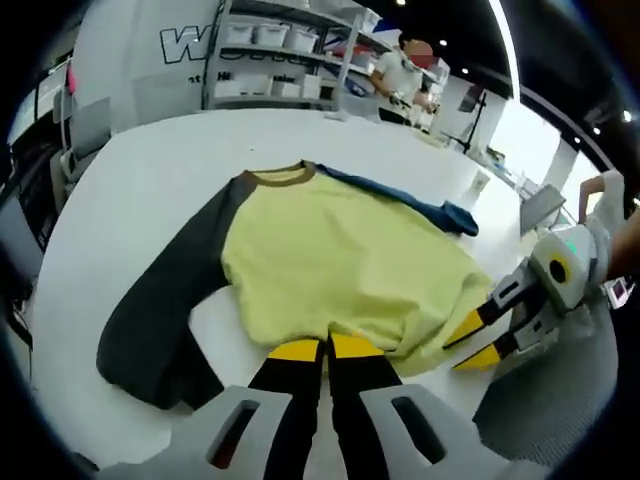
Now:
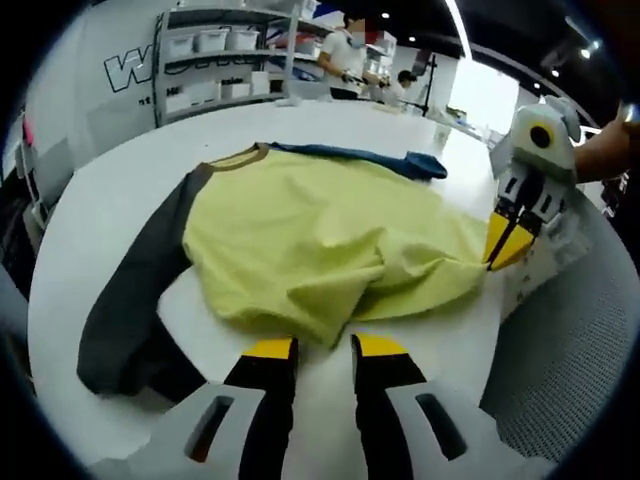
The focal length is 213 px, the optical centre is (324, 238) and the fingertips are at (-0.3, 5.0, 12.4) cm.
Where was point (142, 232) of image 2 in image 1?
[179, 235]
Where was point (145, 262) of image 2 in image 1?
[179, 269]
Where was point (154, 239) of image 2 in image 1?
[191, 246]
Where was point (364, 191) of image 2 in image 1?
[399, 239]
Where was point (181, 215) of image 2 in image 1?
[222, 226]
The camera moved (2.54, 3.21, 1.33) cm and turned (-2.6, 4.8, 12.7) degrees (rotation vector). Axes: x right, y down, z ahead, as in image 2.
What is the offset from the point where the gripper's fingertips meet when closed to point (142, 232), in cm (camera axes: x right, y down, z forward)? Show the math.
In image 1: (179, 235)
Lens distortion: too large to triangulate
Depth ≈ 17.7 cm
Right of the camera ≈ -20.8 cm
Down from the camera ≈ -0.7 cm
From the fingertips = (right, down, depth) - fingertips = (-20.8, -0.7, 17.7) - (-0.3, 5.0, 12.4) = (-20.5, -5.7, 5.3) cm
Would closing now pinch that exact spot? no
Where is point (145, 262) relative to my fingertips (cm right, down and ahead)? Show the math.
In image 1: (179, 269)
Lens distortion: too large to triangulate
Depth ≈ 15.0 cm
Right of the camera ≈ -17.2 cm
Down from the camera ≈ 2.3 cm
From the fingertips = (right, down, depth) - fingertips = (-17.2, 2.3, 15.0) - (-0.3, 5.0, 12.4) = (-16.9, -2.7, 2.6) cm
Would closing now pinch that exact spot? no
